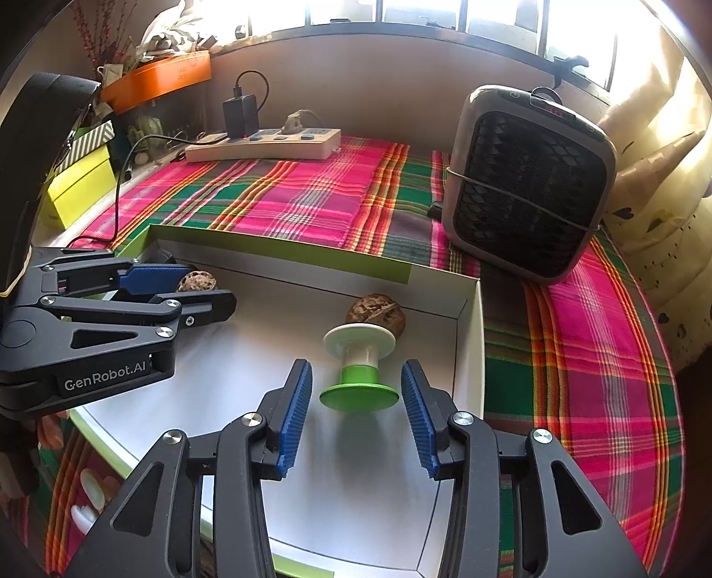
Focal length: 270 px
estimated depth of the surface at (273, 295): 16.8 centimetres.
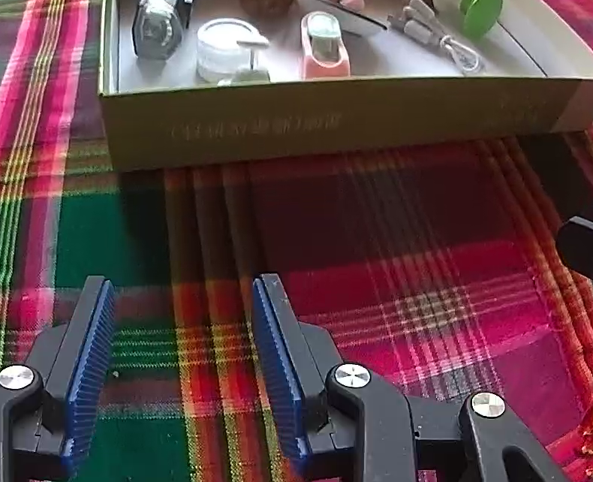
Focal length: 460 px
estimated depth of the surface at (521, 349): 14.3 centimetres.
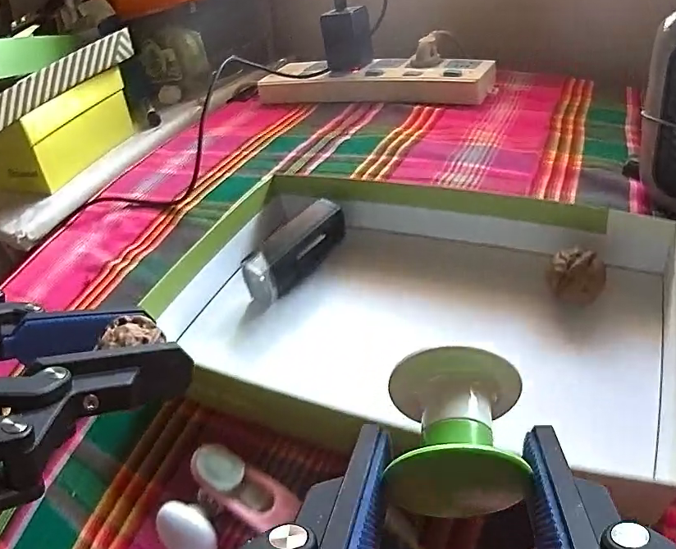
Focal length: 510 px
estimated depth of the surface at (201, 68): 63.5 centimetres.
